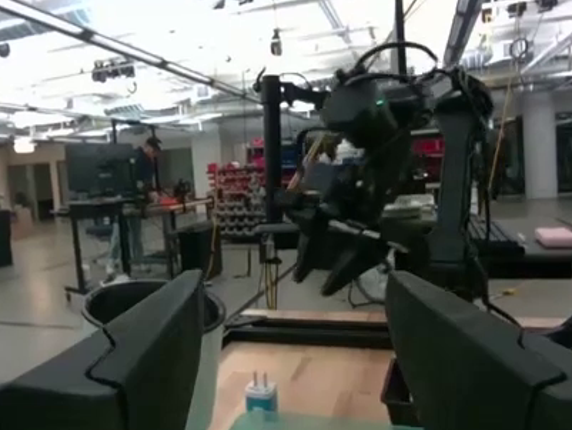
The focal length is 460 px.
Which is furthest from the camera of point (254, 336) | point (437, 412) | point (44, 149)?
point (44, 149)

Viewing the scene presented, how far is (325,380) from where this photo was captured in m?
0.549

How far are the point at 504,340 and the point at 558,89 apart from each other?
5378mm

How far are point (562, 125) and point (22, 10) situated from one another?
194.99 inches

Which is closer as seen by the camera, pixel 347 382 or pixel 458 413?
pixel 458 413

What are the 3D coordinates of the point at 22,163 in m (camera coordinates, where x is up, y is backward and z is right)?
(0.552, -4.757, -2.840)

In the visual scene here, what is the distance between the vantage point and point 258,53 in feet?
15.973

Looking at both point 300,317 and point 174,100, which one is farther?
point 174,100

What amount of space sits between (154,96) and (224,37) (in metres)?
0.963

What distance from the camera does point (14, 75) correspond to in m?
4.527

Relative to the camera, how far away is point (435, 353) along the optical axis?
0.085m

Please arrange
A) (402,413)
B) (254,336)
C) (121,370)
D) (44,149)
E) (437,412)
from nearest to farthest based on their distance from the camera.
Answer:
(121,370) < (437,412) < (402,413) < (254,336) < (44,149)

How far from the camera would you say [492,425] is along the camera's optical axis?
0.070 m

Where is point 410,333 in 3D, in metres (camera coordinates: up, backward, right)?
(-0.024, -0.095, 0.025)

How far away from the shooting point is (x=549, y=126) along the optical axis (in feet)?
15.073

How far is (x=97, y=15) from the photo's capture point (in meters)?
3.845

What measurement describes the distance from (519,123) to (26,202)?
16.815 feet

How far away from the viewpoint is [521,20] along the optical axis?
4439 mm

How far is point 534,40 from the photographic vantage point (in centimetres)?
451.1

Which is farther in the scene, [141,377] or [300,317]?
[300,317]

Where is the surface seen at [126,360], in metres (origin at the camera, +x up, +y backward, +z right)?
(-0.020, -0.062, -0.022)

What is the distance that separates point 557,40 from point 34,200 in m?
5.518

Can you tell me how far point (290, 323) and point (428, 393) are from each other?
636 millimetres
